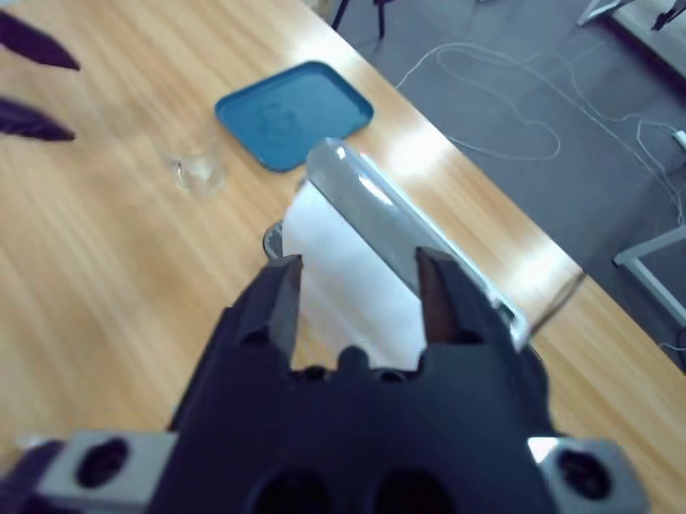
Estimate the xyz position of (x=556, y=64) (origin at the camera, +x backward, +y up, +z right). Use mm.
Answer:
(-2119, 1407, 1386)

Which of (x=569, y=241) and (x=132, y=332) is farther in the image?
(x=569, y=241)

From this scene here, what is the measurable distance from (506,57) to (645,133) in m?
1.049

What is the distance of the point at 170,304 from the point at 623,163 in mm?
2460

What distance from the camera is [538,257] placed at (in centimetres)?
53.3

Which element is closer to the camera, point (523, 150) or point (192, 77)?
point (192, 77)

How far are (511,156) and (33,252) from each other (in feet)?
6.246

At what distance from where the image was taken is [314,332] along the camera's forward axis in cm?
40.7

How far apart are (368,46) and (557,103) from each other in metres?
1.220

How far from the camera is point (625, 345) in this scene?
50.2 cm

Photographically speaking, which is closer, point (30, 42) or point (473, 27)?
point (30, 42)

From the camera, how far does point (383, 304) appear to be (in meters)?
0.234

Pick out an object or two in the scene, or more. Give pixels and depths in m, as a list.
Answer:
- floor (504,118): 1.802 m
- machine (353,267): 0.238 m

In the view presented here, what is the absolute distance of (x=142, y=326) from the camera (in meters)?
0.377

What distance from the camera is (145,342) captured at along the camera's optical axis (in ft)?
1.221

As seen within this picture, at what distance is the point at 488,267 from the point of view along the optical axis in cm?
50.7

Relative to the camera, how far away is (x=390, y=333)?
24.1cm

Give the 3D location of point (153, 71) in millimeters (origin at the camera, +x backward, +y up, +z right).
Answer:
(-517, 332, -326)
